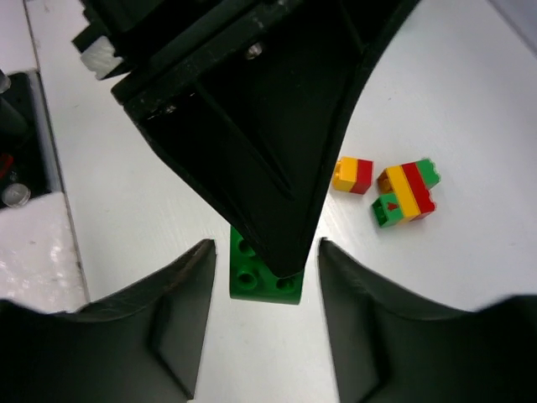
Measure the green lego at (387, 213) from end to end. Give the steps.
Actual span ≈ 3.6 cm
Edge pixels: (381, 195), (392, 224)
Apparent span = √((392 - 381)² + (224 - 195)²) = 31 px
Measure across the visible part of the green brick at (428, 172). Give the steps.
Actual span ≈ 3.4 cm
Edge pixels: (422, 159), (435, 185)
Apparent span = √((435 - 422)² + (185 - 159)²) = 29 px
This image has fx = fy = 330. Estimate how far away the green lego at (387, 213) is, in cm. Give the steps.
Depth = focal length × actual span / apparent span = 330 × 3.6 / 31 = 38.3 cm
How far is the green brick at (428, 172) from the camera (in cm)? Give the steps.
Depth = focal length × actual span / apparent span = 330 × 3.4 / 29 = 38.7 cm
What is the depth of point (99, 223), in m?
0.389
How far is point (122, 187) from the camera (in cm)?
40.5
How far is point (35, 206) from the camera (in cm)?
39.3
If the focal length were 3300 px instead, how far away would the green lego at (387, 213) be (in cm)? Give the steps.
Depth = focal length × actual span / apparent span = 3300 × 3.6 / 31 = 383.2 cm
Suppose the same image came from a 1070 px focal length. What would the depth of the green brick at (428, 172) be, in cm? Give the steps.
Depth = focal length × actual span / apparent span = 1070 × 3.4 / 29 = 125.4 cm
